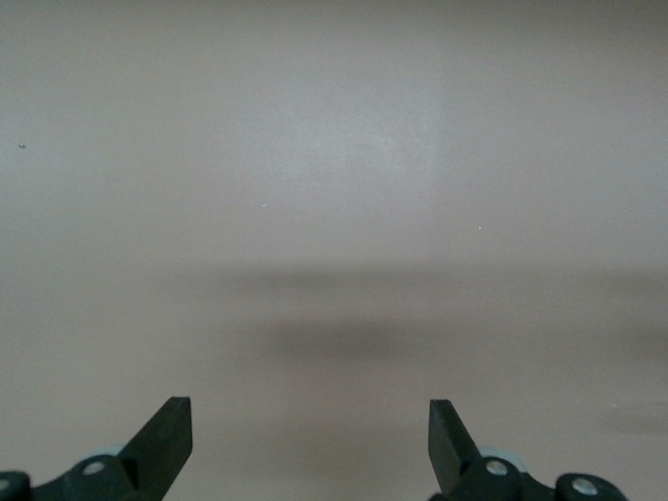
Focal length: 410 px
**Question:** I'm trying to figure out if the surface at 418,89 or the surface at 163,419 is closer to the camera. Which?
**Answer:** Should be the surface at 163,419.

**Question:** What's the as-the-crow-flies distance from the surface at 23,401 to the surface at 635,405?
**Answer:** Roughly 83.9 cm.

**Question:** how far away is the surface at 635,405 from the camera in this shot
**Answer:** About 54.6 cm.

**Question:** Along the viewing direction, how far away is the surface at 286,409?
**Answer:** Roughly 55.2 cm.

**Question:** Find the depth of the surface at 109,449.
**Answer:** Depth: 56.2 cm.

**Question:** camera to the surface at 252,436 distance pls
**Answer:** Around 55.8 cm.

